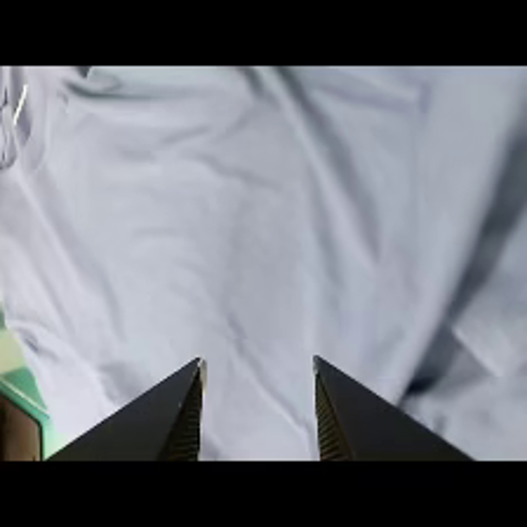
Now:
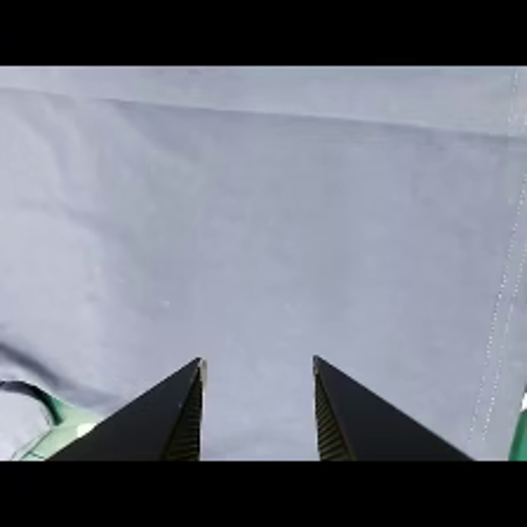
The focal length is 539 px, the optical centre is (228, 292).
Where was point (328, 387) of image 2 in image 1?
on the gripper
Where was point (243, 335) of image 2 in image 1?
hidden
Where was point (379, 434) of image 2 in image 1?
on the gripper
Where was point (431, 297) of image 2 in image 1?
out of view
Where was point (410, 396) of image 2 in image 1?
out of view
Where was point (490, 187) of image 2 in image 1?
out of view
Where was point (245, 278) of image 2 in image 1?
hidden
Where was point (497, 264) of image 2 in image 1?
out of view
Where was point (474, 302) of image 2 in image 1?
out of view
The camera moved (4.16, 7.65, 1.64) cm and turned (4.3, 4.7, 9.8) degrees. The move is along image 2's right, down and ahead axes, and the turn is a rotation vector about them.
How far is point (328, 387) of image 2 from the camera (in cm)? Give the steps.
In image 1: it moves with the camera, so can't triangulate
Depth ≈ 14.0 cm
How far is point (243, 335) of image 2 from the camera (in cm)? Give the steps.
In image 1: hidden, so can't triangulate
Depth ≈ 35.3 cm
